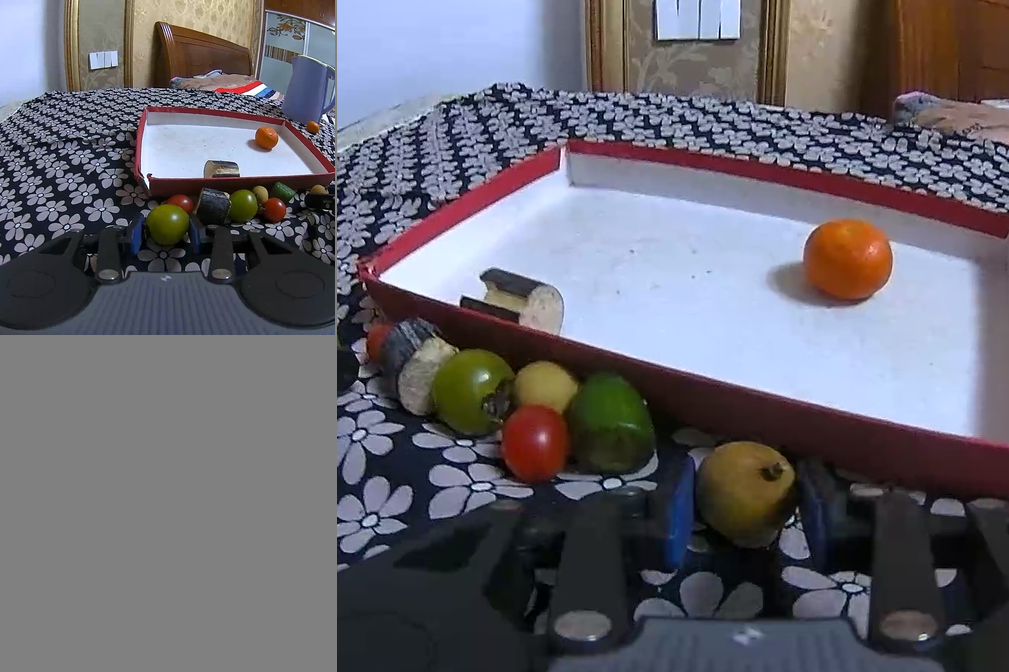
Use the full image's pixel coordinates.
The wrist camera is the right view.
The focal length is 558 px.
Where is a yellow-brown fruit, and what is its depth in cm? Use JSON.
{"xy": [749, 491], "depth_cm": 13.3}
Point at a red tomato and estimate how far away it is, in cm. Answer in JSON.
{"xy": [533, 443], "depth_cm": 17.6}
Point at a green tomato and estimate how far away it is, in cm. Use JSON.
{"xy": [470, 391], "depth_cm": 19.1}
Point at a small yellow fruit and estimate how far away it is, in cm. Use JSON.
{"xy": [545, 385], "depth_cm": 19.7}
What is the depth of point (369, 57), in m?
0.770
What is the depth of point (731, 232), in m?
0.336
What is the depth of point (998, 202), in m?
0.429
